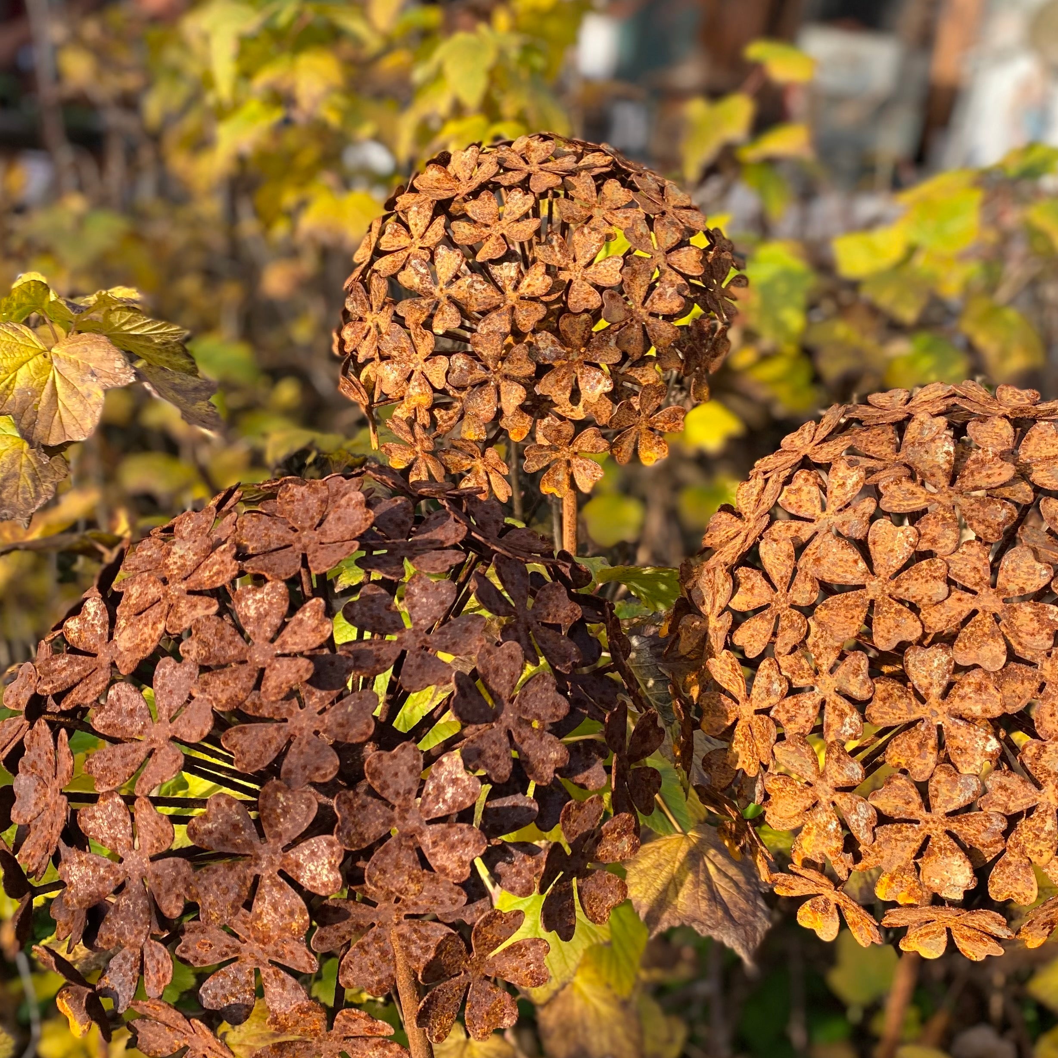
**Estimate the distance that separates the green leaf located at x=44, y=380 and the blurry garden ornament located at x=322, y=785.
[A] 108 millimetres
[B] 184 millimetres**
[B] 184 millimetres

**Estimate the distance that separates the point at x=276, y=657 and the point at x=519, y=246.
[A] 408 millimetres
[B] 623 millimetres
[C] 175 millimetres
[D] 267 millimetres**
[C] 175 millimetres

**Estimate the distance that separates the point at x=873, y=452 and the point at x=608, y=275.
[A] 108 millimetres
[B] 54 millimetres
[C] 77 millimetres
[D] 153 millimetres**
[A] 108 millimetres

**Depth to the green leaf located at x=44, y=380, please.
[A] 519 millimetres
[B] 307 millimetres**
[A] 519 millimetres

